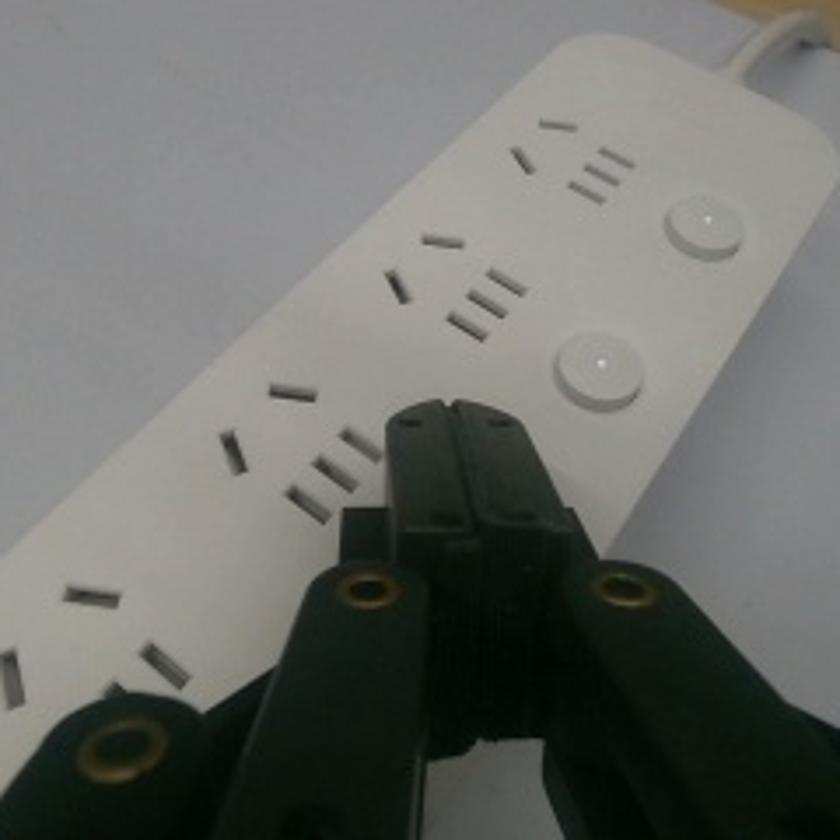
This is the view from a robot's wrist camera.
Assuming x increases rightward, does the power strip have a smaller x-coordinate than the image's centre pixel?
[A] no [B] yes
A
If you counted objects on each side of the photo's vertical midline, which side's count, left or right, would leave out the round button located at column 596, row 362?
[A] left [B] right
A
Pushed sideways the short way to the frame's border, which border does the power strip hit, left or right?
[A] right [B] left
A
